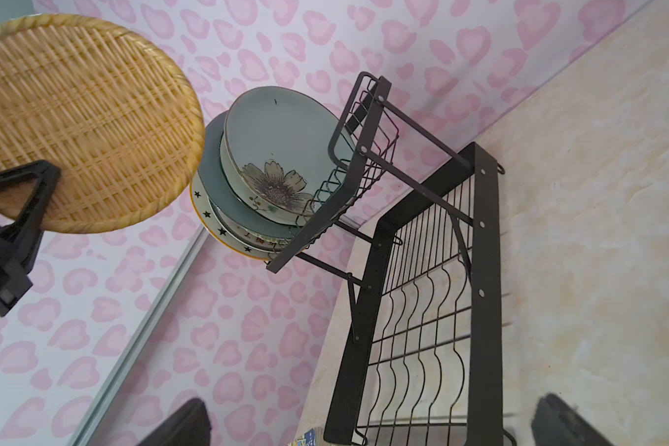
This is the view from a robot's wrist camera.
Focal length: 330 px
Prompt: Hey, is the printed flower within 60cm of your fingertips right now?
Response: yep

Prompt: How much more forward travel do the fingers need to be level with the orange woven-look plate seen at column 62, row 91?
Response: 24.2cm more.

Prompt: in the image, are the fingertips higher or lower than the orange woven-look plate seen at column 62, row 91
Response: The fingertips are lower in the image.

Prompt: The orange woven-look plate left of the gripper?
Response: yep

